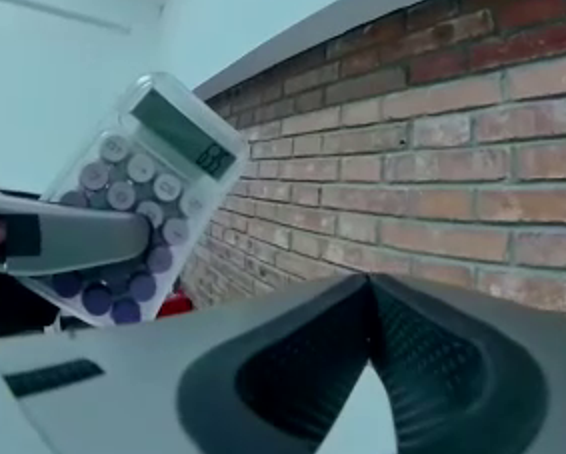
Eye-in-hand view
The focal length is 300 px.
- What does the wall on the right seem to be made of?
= Bricks with mortar between them
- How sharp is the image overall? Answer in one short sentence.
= The image is somewhat soft and blurry, with little fine detail.
- Guess how far the calculator @ (145, 185) is from the lens. (in cm) Digits only.
= 17.9
- Is pixel (189, 285) or is pixel (161, 77) the farther one from the camera?
= pixel (189, 285)
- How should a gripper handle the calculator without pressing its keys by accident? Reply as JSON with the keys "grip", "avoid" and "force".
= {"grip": "hold it by the opposite side edges of the case", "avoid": "pressing on the keys or the display", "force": "gentle but firm"}
- pixel (495, 271) or pixel (279, 277) nearer to camera
= pixel (495, 271)
